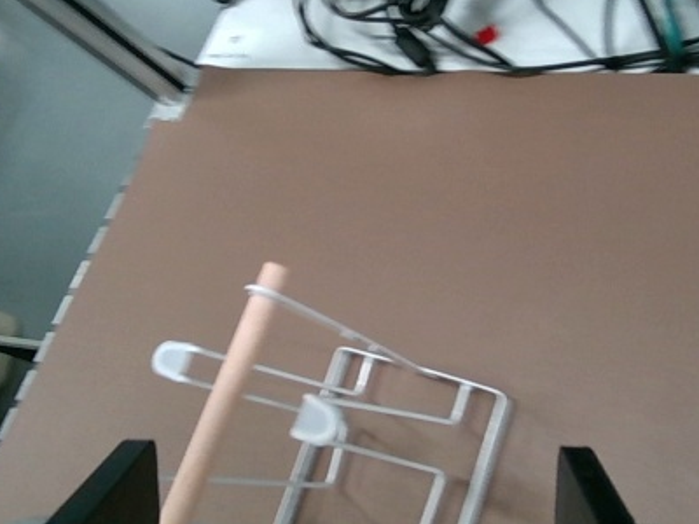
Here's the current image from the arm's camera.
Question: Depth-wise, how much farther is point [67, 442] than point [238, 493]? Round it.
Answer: Approx. 0.12 m.

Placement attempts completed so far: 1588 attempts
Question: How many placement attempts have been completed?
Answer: 1588 attempts

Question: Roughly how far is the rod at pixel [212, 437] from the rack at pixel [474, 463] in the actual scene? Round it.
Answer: Approx. 0.18 m.

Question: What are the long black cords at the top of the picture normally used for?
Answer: Carrying power or data

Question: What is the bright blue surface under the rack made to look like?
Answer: It isn't blue; it's plain brown.

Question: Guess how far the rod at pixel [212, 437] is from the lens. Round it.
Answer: Approx. 0.31 m.

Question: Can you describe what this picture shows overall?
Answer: A brown work surface is seen from above, with a white wire rack and a light wooden rod near the bottom. Two dark gripper fingers show at the lower edge. Black cables lie across a white surface at the top, and a grey floor is visible on the left.

